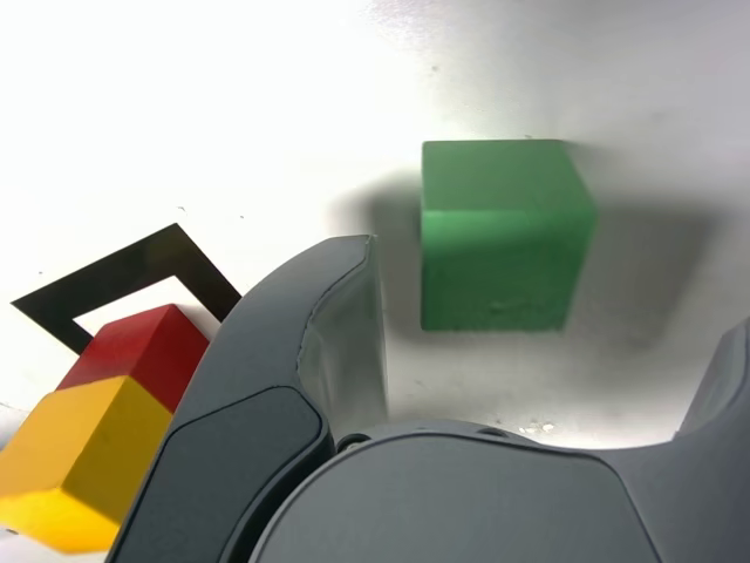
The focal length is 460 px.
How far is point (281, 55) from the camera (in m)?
0.124
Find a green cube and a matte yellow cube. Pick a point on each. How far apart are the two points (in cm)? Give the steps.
Green cube: at (509, 211), depth ≈ 10.4 cm
Matte yellow cube: at (74, 466), depth ≈ 13.0 cm
Difference across the image ≈ 13.5 cm
Depth difference = 13.0 − 10.4 = 2.6 cm
Straight-line distance = √(difference across the image² + depth difference²) = √(13.5² + 2.6²) = 13.7 cm
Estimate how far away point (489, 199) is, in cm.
10.8
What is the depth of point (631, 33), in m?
0.114
